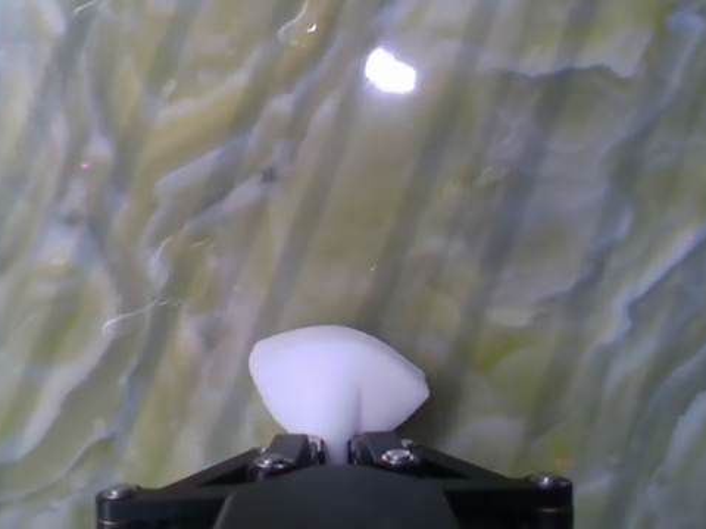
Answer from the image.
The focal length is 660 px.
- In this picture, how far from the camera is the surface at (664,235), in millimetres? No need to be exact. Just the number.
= 283
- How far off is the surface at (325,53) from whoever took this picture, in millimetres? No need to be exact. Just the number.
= 283
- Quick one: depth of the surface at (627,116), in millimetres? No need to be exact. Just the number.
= 286
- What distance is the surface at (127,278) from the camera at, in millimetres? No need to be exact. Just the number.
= 273
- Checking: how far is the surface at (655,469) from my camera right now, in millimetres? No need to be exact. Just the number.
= 276
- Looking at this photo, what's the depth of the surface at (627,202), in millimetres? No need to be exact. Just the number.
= 283
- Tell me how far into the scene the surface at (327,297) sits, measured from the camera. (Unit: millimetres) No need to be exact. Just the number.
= 276
